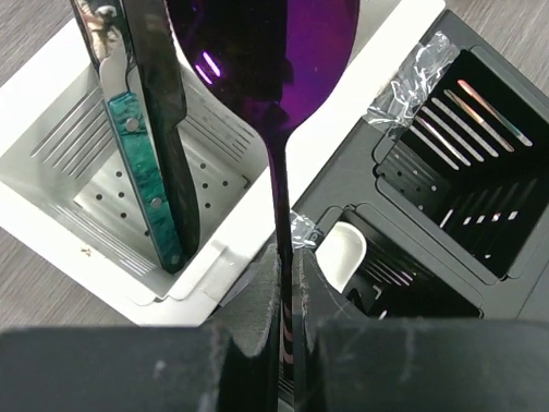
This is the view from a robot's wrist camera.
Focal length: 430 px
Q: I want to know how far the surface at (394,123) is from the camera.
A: approximately 17.6 cm
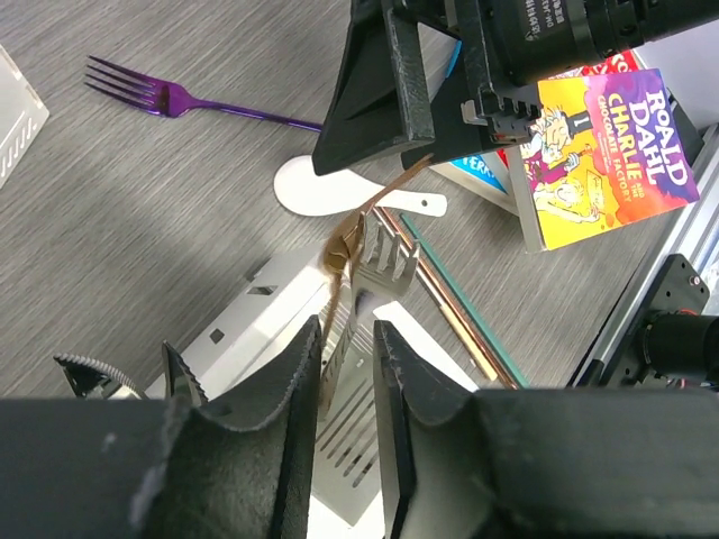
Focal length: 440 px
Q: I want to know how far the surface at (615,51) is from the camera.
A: approximately 18.7 cm
